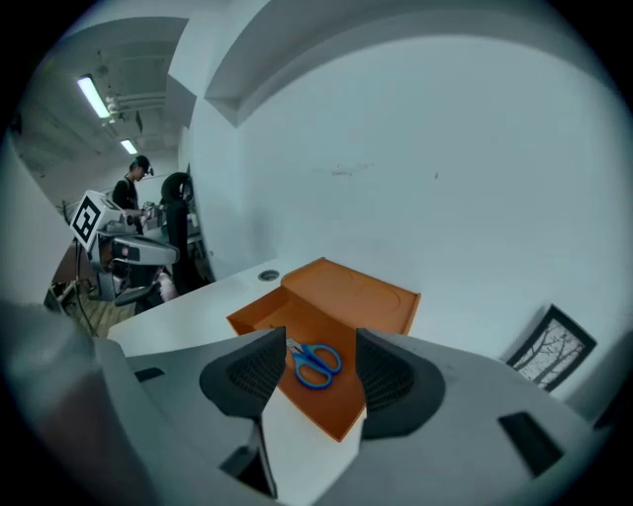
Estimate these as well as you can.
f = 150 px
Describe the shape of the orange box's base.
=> The base of the orange box is rectangular.
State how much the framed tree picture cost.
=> I can't tell from the photo how much the framed tree picture cost.
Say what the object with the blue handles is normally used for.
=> Cutting things such as paper
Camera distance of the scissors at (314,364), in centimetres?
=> 21.0 cm
